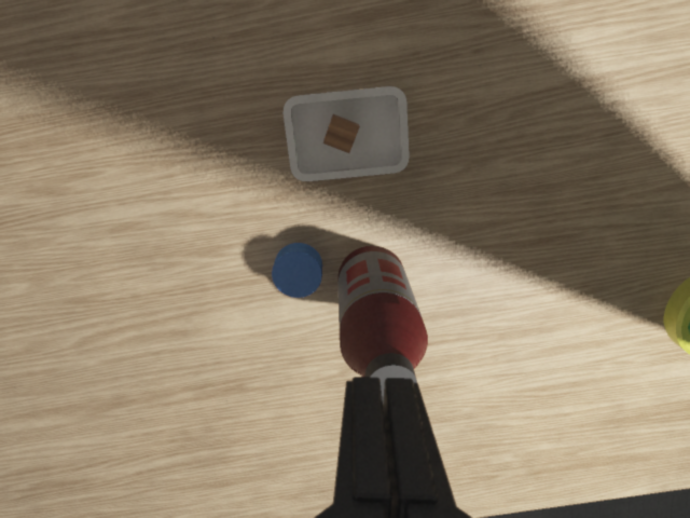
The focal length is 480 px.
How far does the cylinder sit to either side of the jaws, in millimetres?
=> left 50 millimeters
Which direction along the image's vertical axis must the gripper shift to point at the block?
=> up
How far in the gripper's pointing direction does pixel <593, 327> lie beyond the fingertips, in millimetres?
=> 305 millimeters
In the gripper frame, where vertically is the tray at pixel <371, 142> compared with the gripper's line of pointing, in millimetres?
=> up 23 millimeters
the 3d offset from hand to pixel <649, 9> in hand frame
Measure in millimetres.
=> right 215 millimeters, up 120 millimeters, forward 304 millimeters
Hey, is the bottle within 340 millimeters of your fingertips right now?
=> yes
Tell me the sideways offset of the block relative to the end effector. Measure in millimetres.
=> left 14 millimeters
